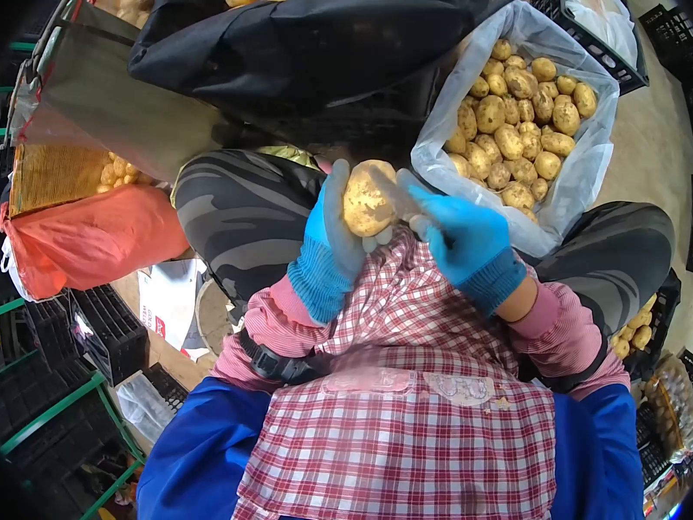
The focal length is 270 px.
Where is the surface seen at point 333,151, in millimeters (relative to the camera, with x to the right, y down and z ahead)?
(-37, -287, 669)

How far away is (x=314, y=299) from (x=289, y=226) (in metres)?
0.097

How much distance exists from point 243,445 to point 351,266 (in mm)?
210

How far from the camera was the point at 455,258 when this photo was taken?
238 millimetres

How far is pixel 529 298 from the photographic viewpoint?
0.723 ft

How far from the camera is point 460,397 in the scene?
17.6 centimetres

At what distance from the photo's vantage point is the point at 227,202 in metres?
0.272

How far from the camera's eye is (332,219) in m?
0.260

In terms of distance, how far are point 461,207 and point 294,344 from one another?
23.1cm

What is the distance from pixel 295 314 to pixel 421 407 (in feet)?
0.542

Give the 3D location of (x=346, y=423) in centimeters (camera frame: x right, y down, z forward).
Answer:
(-0.1, 11.7, 16.5)

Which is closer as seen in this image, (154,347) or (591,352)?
(591,352)

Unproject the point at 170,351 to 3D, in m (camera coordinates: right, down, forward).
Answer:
(-0.814, 0.423, 0.983)

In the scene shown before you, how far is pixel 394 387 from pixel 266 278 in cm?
19.3

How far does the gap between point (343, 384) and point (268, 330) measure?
11.4 centimetres

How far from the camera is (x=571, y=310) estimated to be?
209 mm

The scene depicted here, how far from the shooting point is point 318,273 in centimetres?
27.0

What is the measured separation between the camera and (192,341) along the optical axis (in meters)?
0.754

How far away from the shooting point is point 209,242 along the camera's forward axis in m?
0.285
